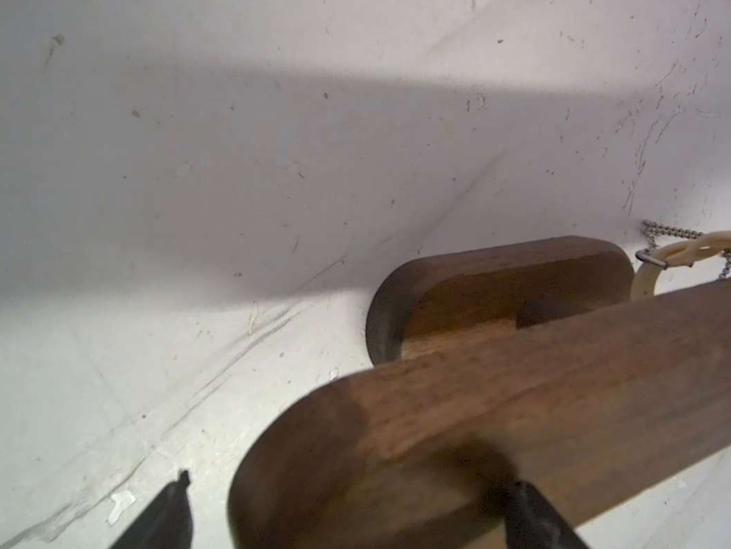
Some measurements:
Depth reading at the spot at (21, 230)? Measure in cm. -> 12.0 cm.
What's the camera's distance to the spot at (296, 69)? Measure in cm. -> 14.4 cm.
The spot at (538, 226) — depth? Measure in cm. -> 20.5 cm.
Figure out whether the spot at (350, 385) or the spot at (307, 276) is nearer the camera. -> The spot at (350, 385).
